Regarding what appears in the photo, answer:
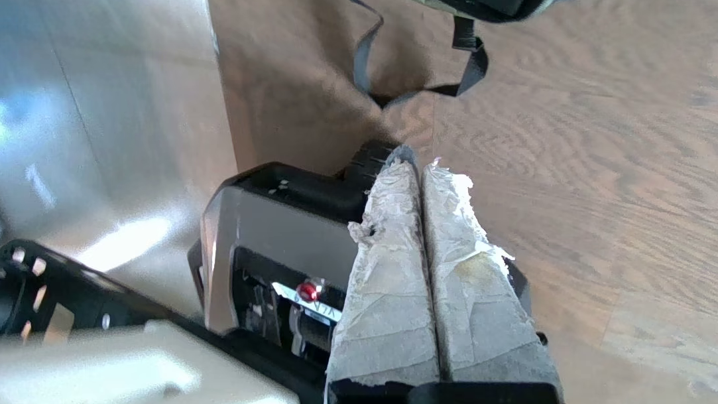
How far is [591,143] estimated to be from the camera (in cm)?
52.0

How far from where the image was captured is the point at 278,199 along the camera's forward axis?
50.2 cm

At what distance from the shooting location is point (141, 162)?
1.168 metres

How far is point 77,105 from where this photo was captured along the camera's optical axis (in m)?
1.211

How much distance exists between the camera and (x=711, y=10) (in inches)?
15.92

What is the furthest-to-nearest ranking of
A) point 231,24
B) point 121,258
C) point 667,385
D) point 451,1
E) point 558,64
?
point 121,258
point 231,24
point 667,385
point 558,64
point 451,1

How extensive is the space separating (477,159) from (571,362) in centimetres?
38.8

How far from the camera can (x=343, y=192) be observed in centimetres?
51.0

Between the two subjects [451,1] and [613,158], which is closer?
[451,1]

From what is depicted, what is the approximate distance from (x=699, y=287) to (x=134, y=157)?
4.100 feet

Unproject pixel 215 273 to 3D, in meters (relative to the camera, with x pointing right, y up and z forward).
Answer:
(-0.198, -0.100, 0.604)

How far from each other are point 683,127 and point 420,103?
1.069 feet

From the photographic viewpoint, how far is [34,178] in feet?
5.484

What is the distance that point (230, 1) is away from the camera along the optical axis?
74.1 centimetres

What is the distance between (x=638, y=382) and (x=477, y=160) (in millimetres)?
435

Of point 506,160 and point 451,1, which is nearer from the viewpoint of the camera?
point 451,1

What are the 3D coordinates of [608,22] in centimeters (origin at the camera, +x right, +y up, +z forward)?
(27.3, 19.6, 45.5)

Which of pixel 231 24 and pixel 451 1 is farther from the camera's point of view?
pixel 231 24

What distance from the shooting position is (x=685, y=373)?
59.6 cm

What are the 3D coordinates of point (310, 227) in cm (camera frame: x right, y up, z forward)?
(-5.5, -2.9, 48.8)

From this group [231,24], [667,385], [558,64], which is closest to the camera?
[558,64]

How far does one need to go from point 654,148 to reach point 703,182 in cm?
6.5

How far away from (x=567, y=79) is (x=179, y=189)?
94.5 centimetres
